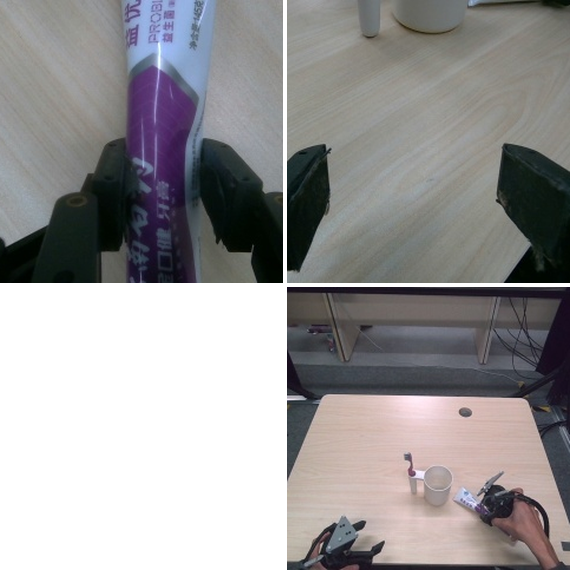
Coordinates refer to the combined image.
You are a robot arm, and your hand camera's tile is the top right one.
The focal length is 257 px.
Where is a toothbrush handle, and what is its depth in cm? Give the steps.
Location: (369, 18)
Endpoints: (359, 18), (379, 18)
Size in the image = 379 - 359 = 20 px
Real size: about 1.7 cm
Distance from the camera = focal length * real size / size in the image = 257 * 1.7 / 20 = 21.8 cm
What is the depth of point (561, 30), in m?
0.253
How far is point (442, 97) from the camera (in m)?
0.188
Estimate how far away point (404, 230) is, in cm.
13.0
